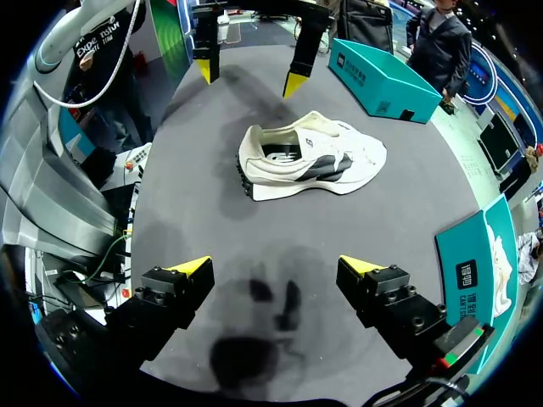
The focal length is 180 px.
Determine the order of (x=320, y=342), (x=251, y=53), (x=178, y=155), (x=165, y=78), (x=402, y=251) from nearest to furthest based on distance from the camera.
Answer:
(x=320, y=342), (x=402, y=251), (x=178, y=155), (x=251, y=53), (x=165, y=78)

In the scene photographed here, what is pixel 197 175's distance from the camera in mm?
332

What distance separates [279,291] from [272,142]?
23.7 cm

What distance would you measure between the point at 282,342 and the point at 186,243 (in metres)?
0.223

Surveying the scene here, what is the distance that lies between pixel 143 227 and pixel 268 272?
0.253 meters

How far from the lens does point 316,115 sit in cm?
26.1

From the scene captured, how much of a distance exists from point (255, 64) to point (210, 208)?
24.19 inches

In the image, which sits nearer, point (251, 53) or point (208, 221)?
point (208, 221)

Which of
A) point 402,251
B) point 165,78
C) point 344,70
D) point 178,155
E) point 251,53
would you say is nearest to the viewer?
point 402,251

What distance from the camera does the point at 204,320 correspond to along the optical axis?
0.701 feet

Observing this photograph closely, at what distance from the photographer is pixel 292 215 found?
29.8 cm

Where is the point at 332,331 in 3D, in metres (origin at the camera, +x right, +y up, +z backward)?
(0.088, -0.211, -0.208)

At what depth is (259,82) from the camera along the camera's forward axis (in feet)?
1.647

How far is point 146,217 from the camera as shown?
11.36 inches

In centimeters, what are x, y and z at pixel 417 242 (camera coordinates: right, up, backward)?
(28.6, -9.5, -27.0)

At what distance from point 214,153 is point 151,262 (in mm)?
254

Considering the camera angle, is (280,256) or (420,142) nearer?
(280,256)

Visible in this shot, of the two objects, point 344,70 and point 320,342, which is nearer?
point 320,342

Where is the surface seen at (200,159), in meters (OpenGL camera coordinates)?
(-0.156, 0.074, -0.351)

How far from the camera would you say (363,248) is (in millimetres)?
271

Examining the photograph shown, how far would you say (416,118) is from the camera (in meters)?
0.430

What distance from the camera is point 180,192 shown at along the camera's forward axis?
316 mm

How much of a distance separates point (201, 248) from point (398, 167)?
0.449 meters
